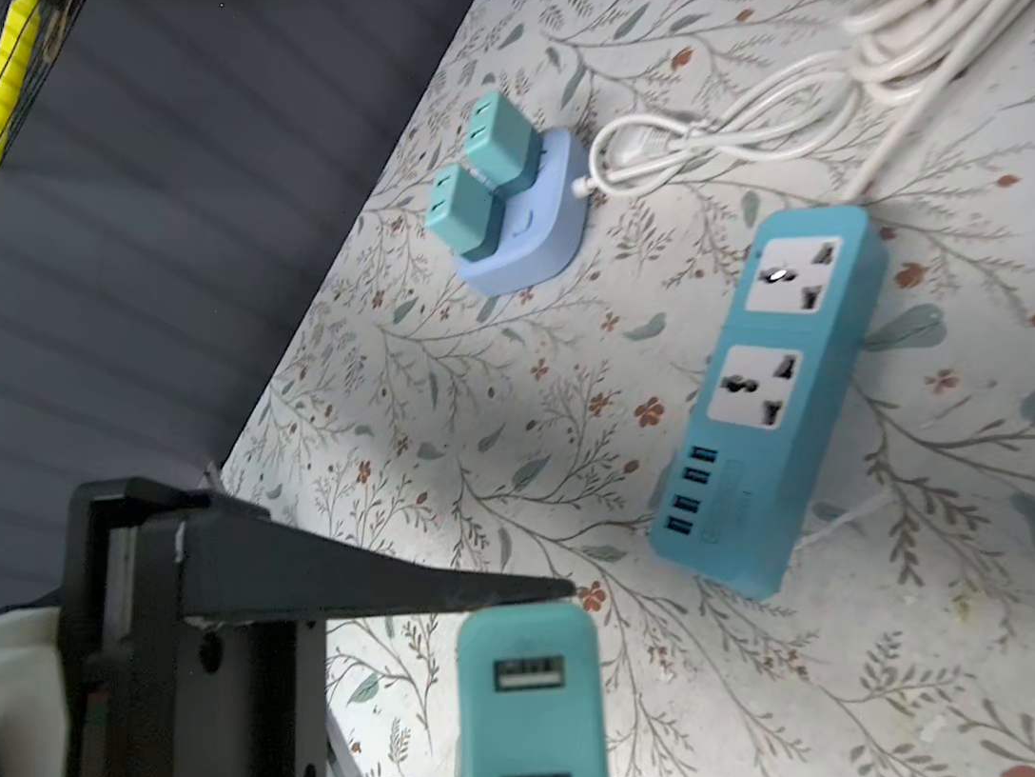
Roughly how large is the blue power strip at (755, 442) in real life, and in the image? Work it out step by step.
True size ≈ 15.8 cm
Edges: (706, 576), (842, 206)
Apparent size = √((842 − 706)² + (576 − 206)²) = 394 px
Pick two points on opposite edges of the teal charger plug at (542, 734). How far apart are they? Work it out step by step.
True size ≈ 2.5 cm
Edges: (461, 740), (604, 730)
Apparent size = √((604 − 461)² + (740 − 730)²) = 143 px
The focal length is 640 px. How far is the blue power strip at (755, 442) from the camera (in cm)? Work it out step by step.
Distance from the camera = focal length × true size / apparent size = 640 × 15.8 / 394 = 25.7 cm
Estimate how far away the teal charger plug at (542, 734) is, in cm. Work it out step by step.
Distance from the camera = focal length × true size / apparent size = 640 × 2.5 / 143 = 11.2 cm
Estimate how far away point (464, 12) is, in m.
0.689
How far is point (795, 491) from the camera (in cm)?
26.2
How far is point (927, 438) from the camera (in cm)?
25.0
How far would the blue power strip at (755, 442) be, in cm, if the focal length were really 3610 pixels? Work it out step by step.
Distance from the camera = focal length × true size / apparent size = 3610 × 15.8 / 394 = 144.8 cm
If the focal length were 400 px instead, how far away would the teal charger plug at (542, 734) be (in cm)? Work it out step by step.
Distance from the camera = focal length × true size / apparent size = 400 × 2.5 / 143 = 7.0 cm
